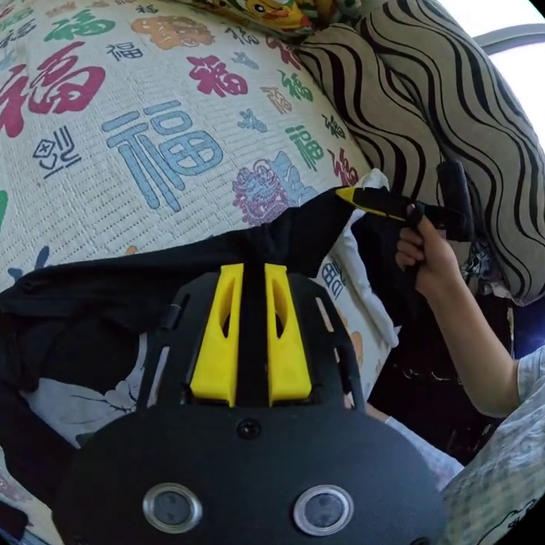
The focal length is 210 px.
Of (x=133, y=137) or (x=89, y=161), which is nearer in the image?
(x=89, y=161)

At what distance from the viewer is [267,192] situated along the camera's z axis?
365 millimetres

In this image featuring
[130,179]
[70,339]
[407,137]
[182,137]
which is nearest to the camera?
[70,339]

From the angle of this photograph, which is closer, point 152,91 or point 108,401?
point 108,401

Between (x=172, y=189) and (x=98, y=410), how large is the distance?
0.318 metres

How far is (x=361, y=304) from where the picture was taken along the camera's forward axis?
0.505 meters

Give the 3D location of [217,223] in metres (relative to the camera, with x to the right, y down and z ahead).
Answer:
(-0.080, -0.073, 0.303)

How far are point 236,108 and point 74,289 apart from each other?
42.0 cm

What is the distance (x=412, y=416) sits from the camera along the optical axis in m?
0.565

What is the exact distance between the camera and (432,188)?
1.859 ft

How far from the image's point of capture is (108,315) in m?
0.202

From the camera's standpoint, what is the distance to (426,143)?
50.4 centimetres

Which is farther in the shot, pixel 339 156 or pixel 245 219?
pixel 339 156

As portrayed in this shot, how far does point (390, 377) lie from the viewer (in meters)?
0.683

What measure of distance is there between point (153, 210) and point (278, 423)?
284 millimetres

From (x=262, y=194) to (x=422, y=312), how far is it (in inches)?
21.53

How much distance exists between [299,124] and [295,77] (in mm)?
224

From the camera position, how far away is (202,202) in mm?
292

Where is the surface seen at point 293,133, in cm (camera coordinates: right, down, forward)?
(5.5, -32.4, 43.6)

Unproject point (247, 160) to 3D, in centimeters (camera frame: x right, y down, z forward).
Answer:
(-4.2, -20.0, 34.6)

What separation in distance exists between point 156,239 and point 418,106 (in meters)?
0.817

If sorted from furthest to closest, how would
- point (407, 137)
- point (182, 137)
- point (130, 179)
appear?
point (407, 137)
point (182, 137)
point (130, 179)

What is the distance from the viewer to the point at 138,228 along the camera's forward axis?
9.31 inches
